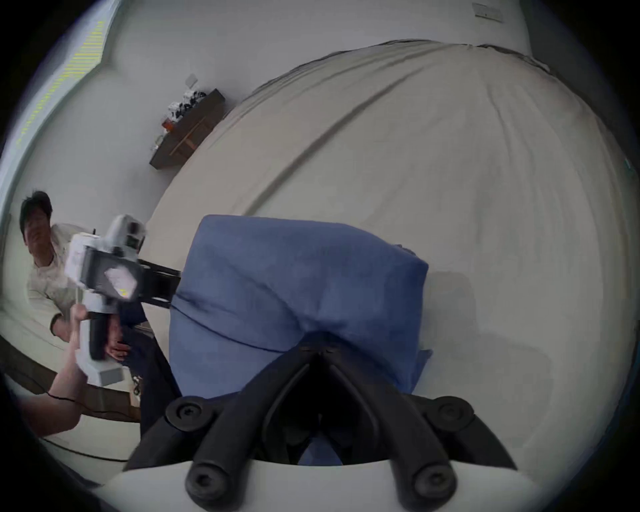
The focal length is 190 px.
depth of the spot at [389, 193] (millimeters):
155
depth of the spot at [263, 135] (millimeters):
357
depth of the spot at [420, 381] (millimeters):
91
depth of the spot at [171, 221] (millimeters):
447
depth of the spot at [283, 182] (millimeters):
232
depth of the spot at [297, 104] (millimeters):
377
